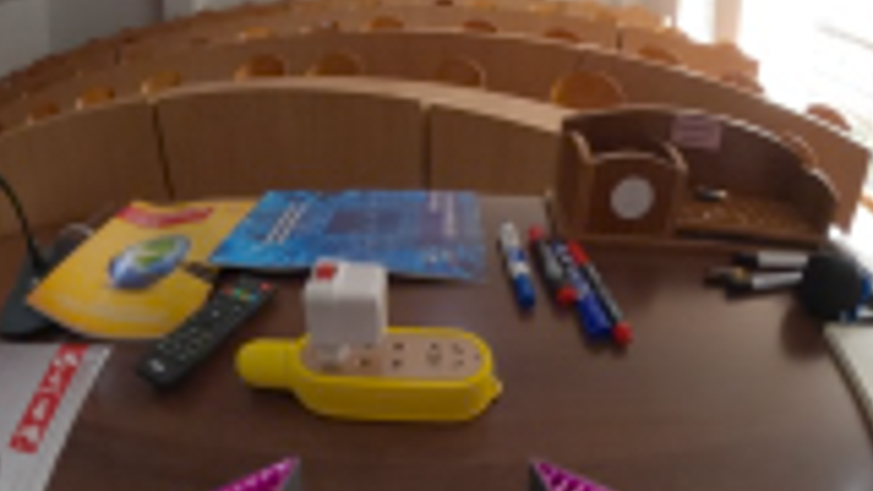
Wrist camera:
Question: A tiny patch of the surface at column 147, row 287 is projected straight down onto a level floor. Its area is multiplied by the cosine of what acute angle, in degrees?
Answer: around 2°

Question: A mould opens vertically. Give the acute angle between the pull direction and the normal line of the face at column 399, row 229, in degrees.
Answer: around 2°

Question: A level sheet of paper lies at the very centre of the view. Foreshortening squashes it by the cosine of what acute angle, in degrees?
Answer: around 60°

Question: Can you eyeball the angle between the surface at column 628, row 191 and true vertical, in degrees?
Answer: around 3°

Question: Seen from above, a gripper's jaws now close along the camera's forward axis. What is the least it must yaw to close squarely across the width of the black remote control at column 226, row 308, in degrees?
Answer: around 67°

